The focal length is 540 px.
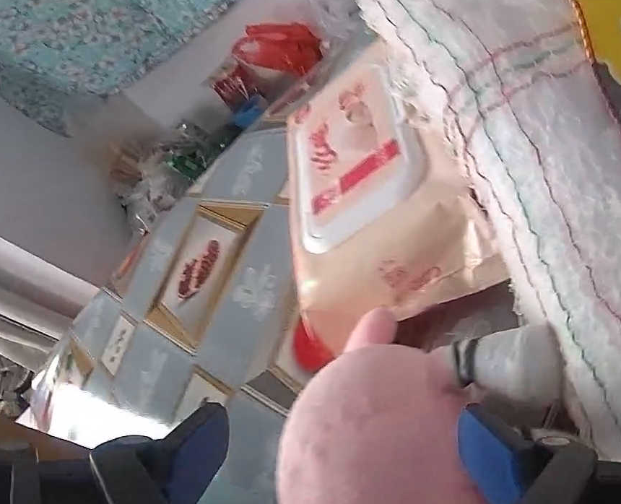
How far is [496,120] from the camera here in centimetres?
18.3

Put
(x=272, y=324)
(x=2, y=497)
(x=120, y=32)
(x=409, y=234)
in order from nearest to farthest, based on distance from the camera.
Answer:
(x=2, y=497)
(x=409, y=234)
(x=272, y=324)
(x=120, y=32)

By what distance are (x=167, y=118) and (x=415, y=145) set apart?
1742 millimetres

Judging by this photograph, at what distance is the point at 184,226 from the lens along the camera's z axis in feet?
1.86

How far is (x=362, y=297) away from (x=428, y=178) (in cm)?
6.4

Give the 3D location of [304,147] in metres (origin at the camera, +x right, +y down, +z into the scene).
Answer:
(-0.004, -0.063, 0.319)

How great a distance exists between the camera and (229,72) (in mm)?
1748

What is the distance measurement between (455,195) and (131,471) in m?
0.18

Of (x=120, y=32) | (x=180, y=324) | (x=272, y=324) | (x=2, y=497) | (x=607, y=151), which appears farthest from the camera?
(x=120, y=32)

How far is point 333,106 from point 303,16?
150.2cm

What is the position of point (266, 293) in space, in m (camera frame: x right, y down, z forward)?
(-0.032, 0.029, 0.384)

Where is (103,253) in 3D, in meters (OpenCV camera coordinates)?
(-0.794, -0.007, 1.956)

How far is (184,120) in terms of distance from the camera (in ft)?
6.06

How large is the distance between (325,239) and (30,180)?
6.302 ft

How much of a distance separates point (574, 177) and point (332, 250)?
0.425 ft

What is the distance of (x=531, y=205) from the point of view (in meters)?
0.16

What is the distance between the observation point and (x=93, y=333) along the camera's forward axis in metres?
0.64

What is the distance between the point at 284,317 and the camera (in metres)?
0.35

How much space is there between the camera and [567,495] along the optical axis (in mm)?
69

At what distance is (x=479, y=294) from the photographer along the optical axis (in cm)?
23.6

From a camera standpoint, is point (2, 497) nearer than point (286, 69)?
Yes

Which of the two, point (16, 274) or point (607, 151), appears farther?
point (16, 274)

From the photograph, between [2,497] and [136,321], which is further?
[136,321]
